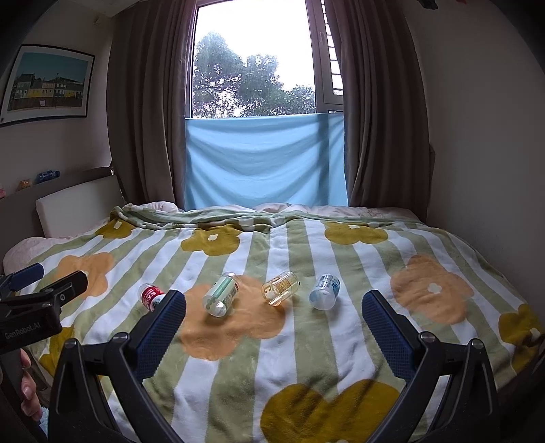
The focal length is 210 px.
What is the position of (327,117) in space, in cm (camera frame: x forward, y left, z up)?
(120.2, -36.0, 74.4)

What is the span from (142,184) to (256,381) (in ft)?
4.28

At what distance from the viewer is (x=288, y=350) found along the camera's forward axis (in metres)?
0.35

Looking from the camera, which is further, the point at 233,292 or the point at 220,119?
the point at 220,119

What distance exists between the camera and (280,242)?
76.5cm

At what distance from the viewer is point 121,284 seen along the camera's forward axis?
1.719 ft

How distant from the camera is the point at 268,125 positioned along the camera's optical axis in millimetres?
1238

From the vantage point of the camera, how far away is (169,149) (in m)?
1.11

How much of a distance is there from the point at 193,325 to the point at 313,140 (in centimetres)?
125.8

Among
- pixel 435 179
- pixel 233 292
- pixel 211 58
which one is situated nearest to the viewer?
pixel 233 292

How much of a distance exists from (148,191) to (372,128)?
1407 mm

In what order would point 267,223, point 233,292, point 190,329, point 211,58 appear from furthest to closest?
point 211,58 > point 267,223 > point 233,292 > point 190,329

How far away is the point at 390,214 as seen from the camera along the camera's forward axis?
1.06 metres

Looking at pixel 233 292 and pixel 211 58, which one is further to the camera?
pixel 211 58

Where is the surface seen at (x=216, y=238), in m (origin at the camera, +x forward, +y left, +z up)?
(0.800, 0.218, -0.027)

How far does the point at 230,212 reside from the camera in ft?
3.14

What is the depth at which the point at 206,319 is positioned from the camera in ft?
1.41

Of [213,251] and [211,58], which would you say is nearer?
[213,251]

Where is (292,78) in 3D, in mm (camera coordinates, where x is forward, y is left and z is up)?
(1191, -142, 1074)

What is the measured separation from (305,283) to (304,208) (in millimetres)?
603

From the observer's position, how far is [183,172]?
1.22m

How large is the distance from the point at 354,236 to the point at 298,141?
820 mm

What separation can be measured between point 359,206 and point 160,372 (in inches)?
49.72
